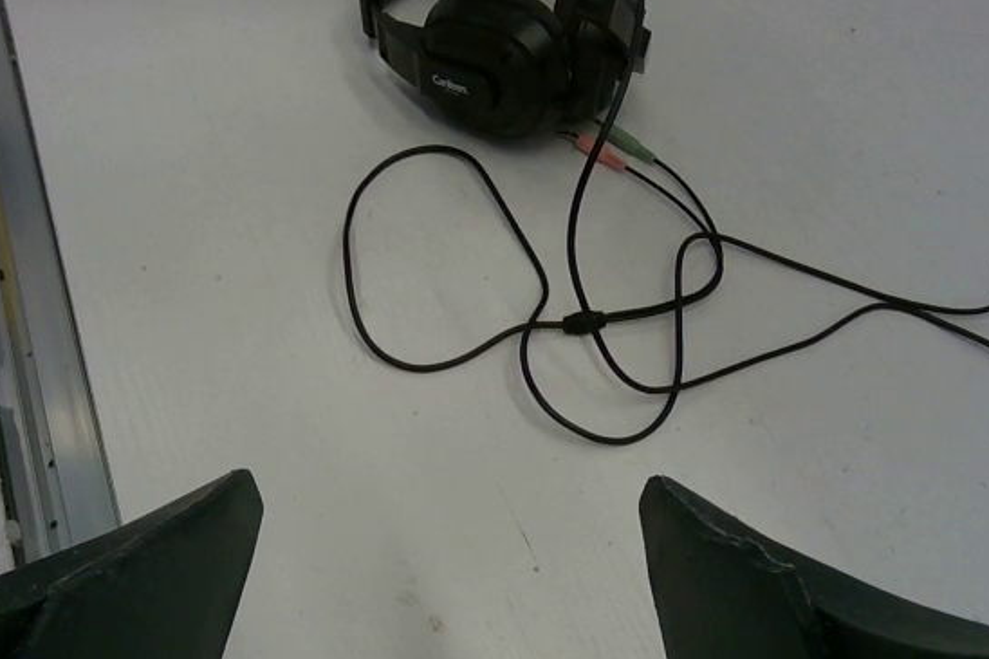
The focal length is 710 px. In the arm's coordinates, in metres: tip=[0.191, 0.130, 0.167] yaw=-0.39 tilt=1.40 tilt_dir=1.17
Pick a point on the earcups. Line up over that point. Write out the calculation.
Earcups: at (497, 44)
Where the gripper would land: (423, 642)
Error right in the image ≈ 0.021 m
Error up in the image ≈ 0.289 m
Image right, in the arm's axes = (cos(yaw), sin(yaw)) = (cos(-0.39), sin(-0.39)) = (0.925, -0.380)
Image up, in the arm's axes = (-sin(yaw), cos(yaw)) = (0.380, 0.925)
Move = error right * image right + error up * image up = 0.021 * (0.925, -0.380) + 0.289 * (0.380, 0.925) = (0.129, 0.259) m
Goal = tip + move = (0.191, 0.130) + (0.129, 0.259) = (0.320, 0.389) m
Distance to move = sqrt(0.129^2 + 0.259^2) = 0.289 m
Lined up before the move (within 0.02 m)? 0.289 >= 0.02, so no
